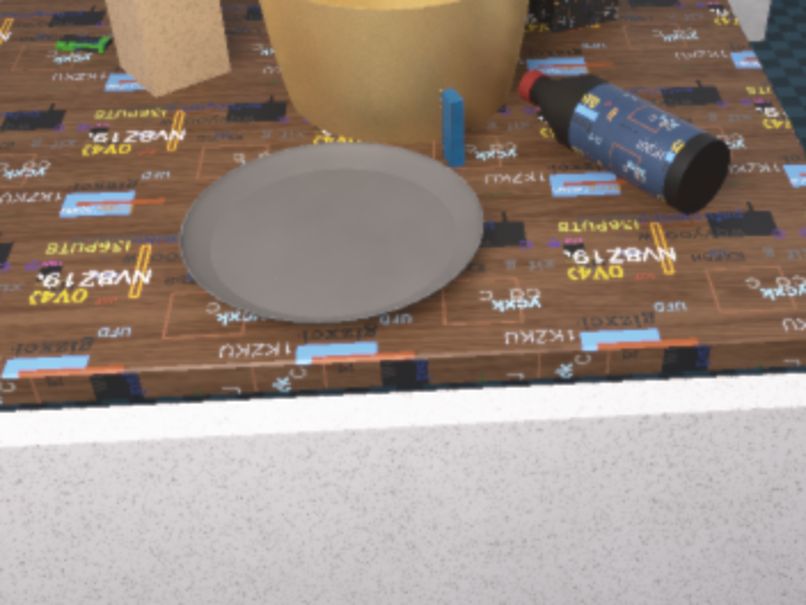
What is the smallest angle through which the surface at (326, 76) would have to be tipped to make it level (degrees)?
82
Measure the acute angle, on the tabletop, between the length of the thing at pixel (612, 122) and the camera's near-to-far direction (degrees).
37
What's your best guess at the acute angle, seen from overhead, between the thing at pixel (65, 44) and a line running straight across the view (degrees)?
12
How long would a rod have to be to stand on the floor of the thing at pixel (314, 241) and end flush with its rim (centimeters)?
1.4
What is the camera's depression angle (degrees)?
40
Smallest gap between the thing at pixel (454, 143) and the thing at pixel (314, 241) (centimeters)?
1.9
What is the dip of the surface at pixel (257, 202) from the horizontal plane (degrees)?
1
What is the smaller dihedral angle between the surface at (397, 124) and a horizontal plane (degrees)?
78
